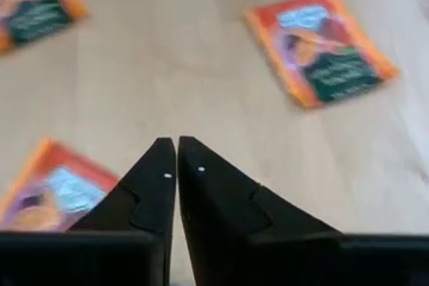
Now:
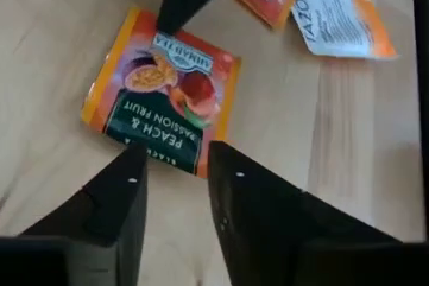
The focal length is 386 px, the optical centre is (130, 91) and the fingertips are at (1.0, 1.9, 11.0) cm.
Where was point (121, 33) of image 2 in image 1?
[259, 34]
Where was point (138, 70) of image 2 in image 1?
[295, 50]
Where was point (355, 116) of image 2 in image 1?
out of view
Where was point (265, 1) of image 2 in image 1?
out of view
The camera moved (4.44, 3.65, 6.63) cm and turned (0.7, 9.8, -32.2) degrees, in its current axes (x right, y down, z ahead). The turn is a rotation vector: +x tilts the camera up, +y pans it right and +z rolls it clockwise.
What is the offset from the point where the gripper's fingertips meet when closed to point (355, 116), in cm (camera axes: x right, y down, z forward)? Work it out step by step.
Same point in image 1: out of view, so can't triangulate
Depth ≈ 23.6 cm
Right of the camera ≈ 13.9 cm
Down from the camera ≈ 1.6 cm
Offset = (right, down, depth) − fingertips = (13.9, 1.6, 23.6) − (1.0, 1.9, 11.0) = (12.9, -0.3, 12.6) cm
Would closing now pinch that exact spot? no
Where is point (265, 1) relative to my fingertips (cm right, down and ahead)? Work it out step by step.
Same point in image 1: out of view, so can't triangulate
Depth ≈ 23.6 cm
Right of the camera = (x − centre x) × depth / focal length = (265 − 130) × 23.6 / 386 = 8.3 cm
Down from the camera = (y − centre y) × depth / focal length = (1 − 91) × 23.6 / 386 = -5.5 cm
Offset = (right, down, depth) − fingertips = (8.3, -5.5, 23.6) − (1.0, 1.9, 11.0) = (7.3, -7.4, 12.6) cm
Would closing now pinch that exact spot? no
